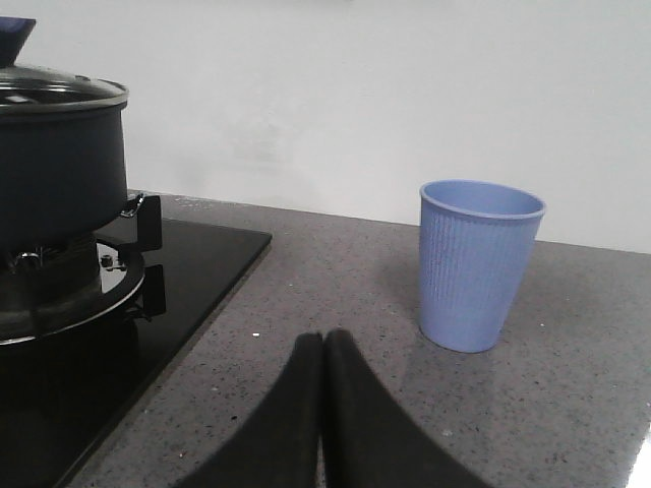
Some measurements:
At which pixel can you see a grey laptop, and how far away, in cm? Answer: can't see any grey laptop
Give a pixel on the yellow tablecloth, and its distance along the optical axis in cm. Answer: not in the image
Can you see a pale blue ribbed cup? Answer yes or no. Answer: yes
